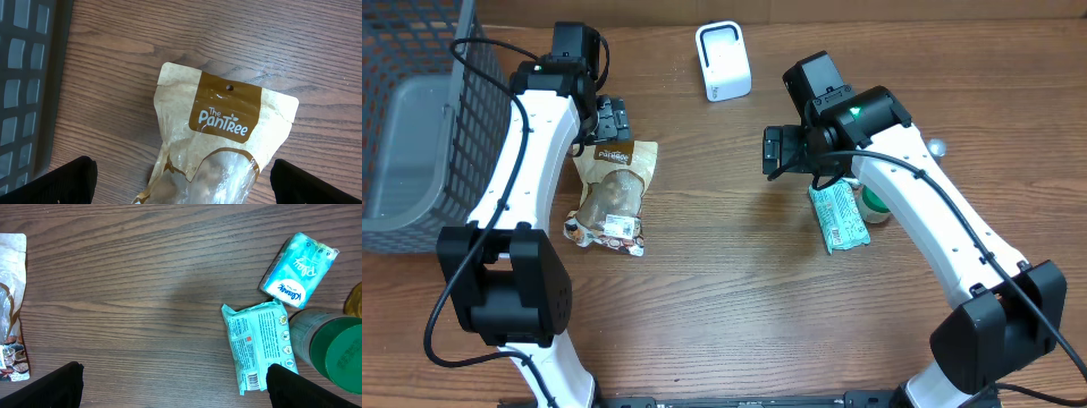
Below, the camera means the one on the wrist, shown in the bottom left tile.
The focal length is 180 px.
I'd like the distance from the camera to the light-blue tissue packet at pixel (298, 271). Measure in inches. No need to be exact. I'd say 8 inches.
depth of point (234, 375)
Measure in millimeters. 259 millimeters or so.
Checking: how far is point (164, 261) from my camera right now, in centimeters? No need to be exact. It's about 25 centimeters away.
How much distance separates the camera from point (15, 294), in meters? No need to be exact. Close to 0.27 meters.
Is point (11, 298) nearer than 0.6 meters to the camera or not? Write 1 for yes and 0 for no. 1
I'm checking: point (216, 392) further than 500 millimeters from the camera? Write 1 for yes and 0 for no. 0
